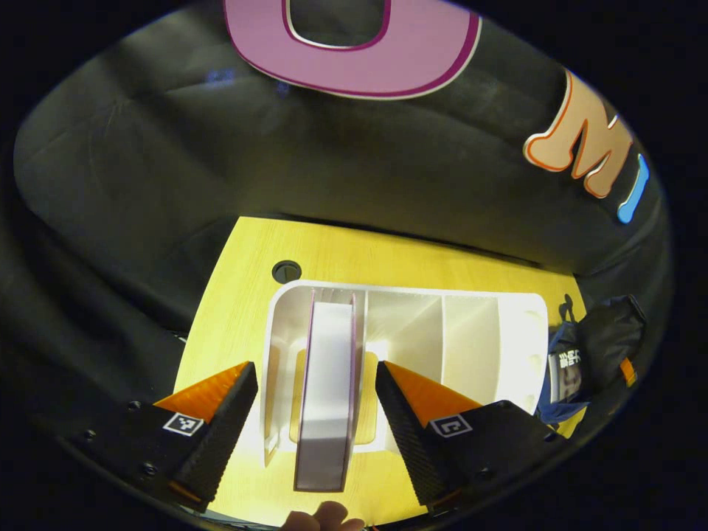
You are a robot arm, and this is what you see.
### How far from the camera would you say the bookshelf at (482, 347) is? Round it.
~27 centimetres.

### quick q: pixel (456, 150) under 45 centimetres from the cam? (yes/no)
Yes.

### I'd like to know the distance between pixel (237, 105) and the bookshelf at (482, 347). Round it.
~47 centimetres.

